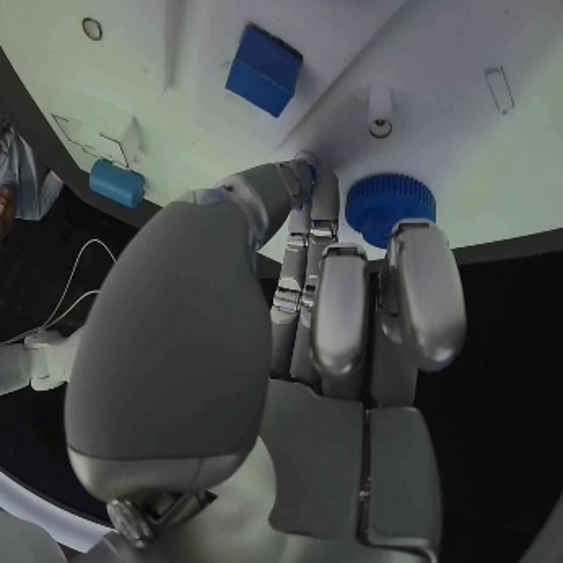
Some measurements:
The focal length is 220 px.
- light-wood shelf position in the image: No light-wood shelf in this image.
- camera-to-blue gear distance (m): 0.11
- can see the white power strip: No.
